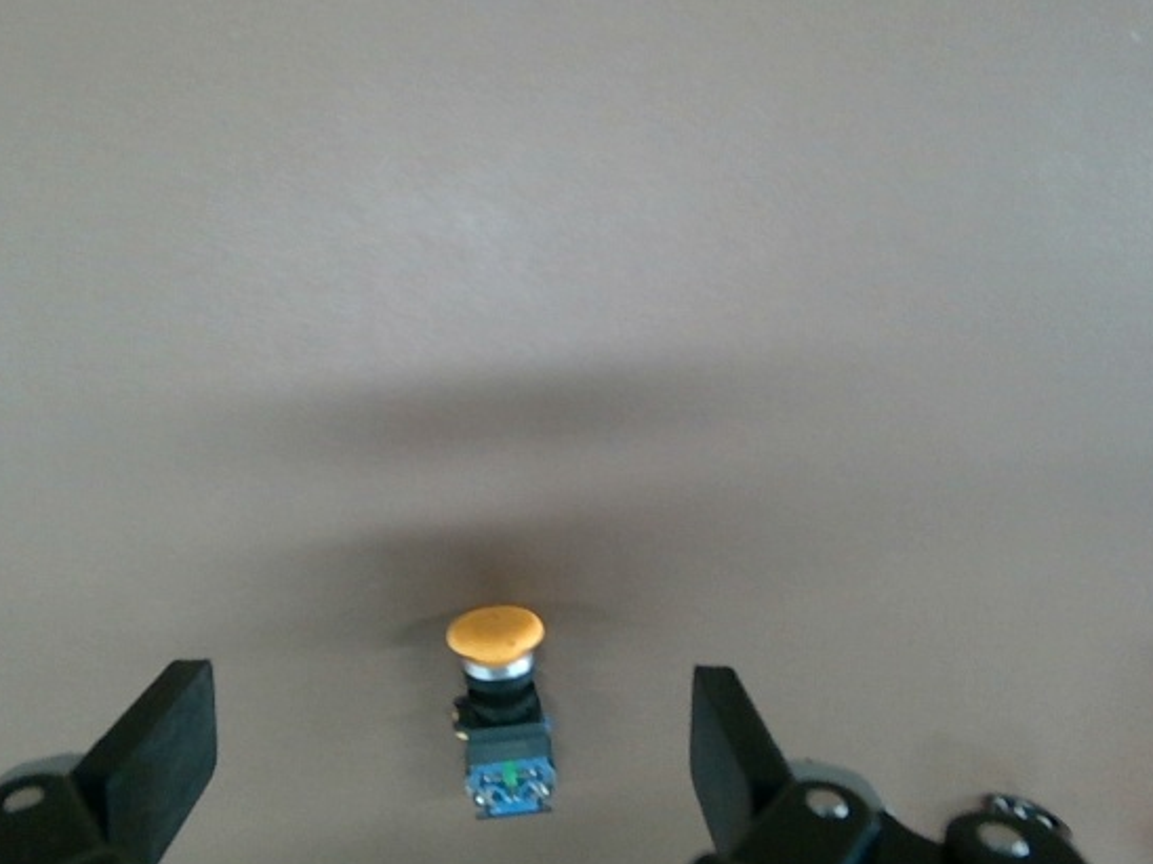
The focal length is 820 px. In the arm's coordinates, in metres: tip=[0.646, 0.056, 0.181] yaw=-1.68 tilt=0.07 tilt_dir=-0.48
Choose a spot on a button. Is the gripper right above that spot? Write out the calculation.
Button: at (499, 715)
Where the gripper would land: (474, 508)
Gap right in the image ≈ 0.009 m
Gap up in the image ≈ -0.080 m
Image right, in the arm's axes = (cos(yaw), sin(yaw)) = (cos(-1.68), sin(-1.68)) = (-0.109, -0.994)
Image up, in the arm's axes = (-sin(yaw), cos(yaw)) = (0.994, -0.109)
Move = gap right × image right + gap up × image up = 0.009 × (-0.109, -0.994) + (-0.080) × (0.994, -0.109) = (-0.081, 0.000) m
Goal = tip + move = (0.646, 0.056) + (-0.081, 0.000) = (0.565, 0.056) m
Length of the move = √((-0.081)² + 0.000²) = 0.081 m
Lined up (within 0.02 m)? 0.081 ≥ 0.02, so no
